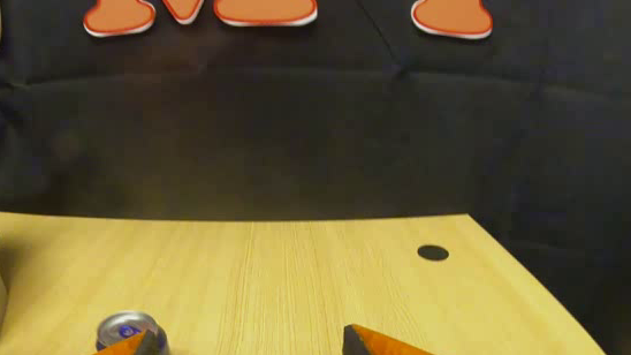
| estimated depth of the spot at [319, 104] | 529 mm |
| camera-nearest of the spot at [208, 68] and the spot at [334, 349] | the spot at [334, 349] |
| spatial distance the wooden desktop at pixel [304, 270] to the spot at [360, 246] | 112 mm |
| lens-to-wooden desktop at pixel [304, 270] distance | 485 mm |
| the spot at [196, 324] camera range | 361 mm |
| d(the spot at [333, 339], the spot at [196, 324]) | 151 mm |
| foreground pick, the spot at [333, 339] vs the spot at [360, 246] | the spot at [333, 339] |
